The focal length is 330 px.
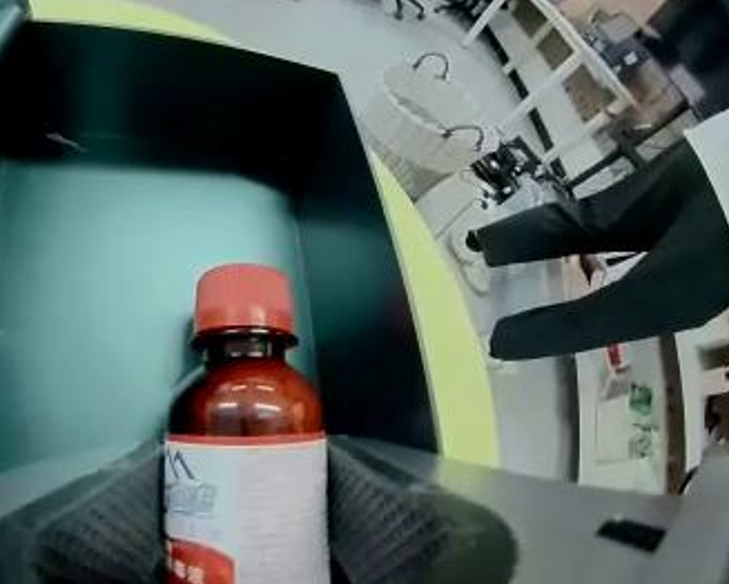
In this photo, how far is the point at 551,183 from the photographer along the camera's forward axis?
192.9 cm

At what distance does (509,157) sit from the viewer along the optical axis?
184.3cm

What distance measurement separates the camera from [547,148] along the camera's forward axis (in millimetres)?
2441

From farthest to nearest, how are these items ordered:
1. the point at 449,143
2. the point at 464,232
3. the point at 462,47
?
the point at 462,47, the point at 464,232, the point at 449,143

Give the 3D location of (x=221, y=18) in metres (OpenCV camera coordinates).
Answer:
(-0.562, -1.282, 1.193)

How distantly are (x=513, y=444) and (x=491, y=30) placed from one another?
12.192 feet

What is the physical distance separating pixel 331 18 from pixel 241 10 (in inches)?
21.94

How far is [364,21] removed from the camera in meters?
1.813

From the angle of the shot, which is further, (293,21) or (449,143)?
(293,21)

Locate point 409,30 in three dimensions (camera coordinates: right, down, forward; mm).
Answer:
(428, -1794, 2081)

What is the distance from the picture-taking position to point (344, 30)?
164.2 cm

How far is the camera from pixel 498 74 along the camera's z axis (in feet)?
8.629

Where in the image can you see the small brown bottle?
(246, 480)

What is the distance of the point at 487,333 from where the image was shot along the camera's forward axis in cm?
130.6

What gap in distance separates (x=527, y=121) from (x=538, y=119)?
0.128 m

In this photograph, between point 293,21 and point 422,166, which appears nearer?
point 422,166

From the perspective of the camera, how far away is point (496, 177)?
5.529 feet

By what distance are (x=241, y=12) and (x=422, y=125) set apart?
1.225 metres
